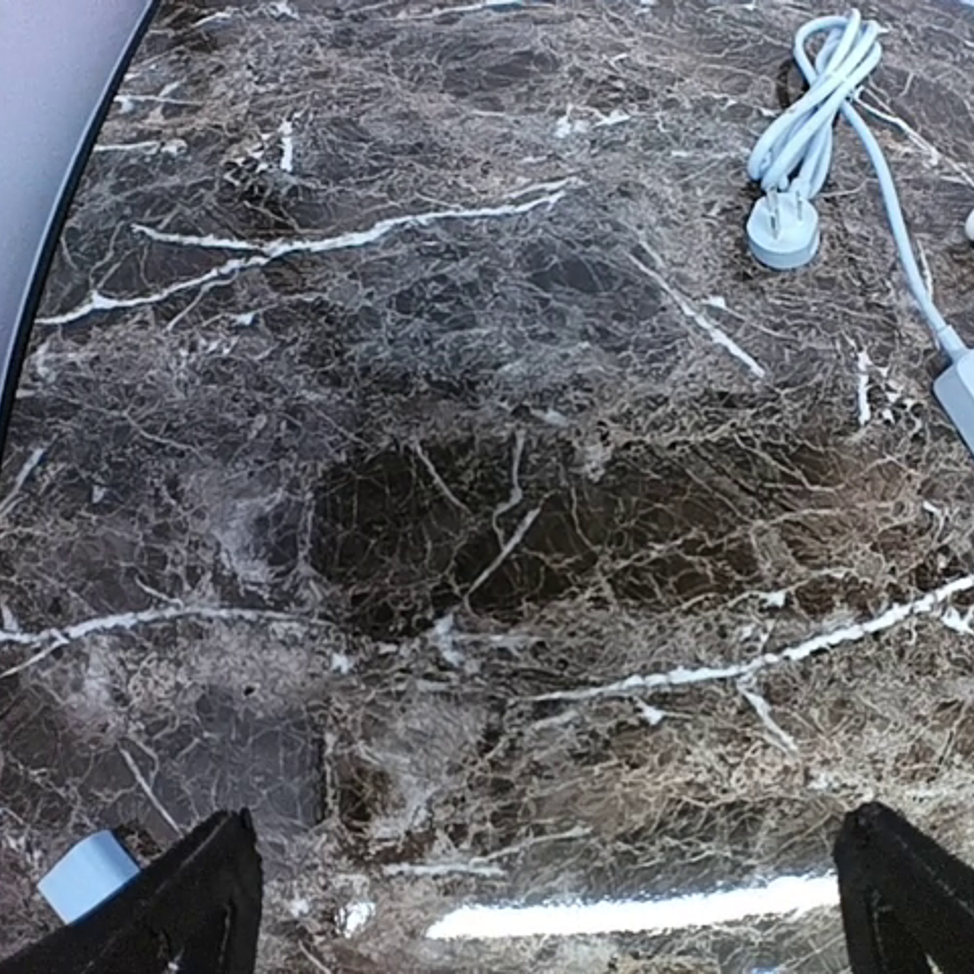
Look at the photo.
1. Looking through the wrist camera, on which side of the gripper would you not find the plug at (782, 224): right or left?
left
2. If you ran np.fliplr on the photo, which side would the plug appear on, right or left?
left
